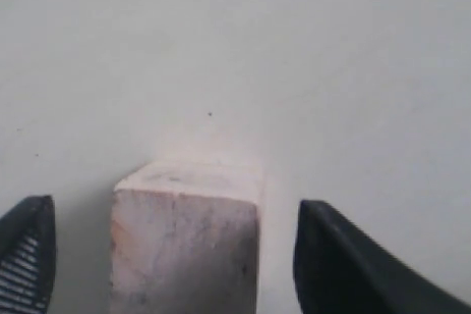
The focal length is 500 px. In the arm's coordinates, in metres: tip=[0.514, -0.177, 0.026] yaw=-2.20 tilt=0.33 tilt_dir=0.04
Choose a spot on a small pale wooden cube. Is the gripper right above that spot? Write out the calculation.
Small pale wooden cube: pixel (184, 218)
Spot straight below the gripper: (185, 228)
Offset right in the image: about -0.001 m
Offset up in the image: about 0.003 m
Image right, in the arm's axes = (cos(yaw), sin(yaw)) = (cos(-2.20), sin(-2.20)) = (-0.589, -0.808)
Image up, in the arm's axes = (-sin(yaw), cos(yaw)) = (0.808, -0.589)
Move = offset right * image right + offset up * image up = -0.001 * (-0.589, -0.808) + 0.003 * (0.808, -0.589) = (0.003, -0.001) m
Goal = tip + move = (0.514, -0.177) + (0.003, -0.001) = (0.517, -0.178) m
Length of the move = sqrt(0.003^2 + (-0.001)^2) = 0.003 m
Lined up (within 0.02 m)? 0.003 < 0.02, so yes
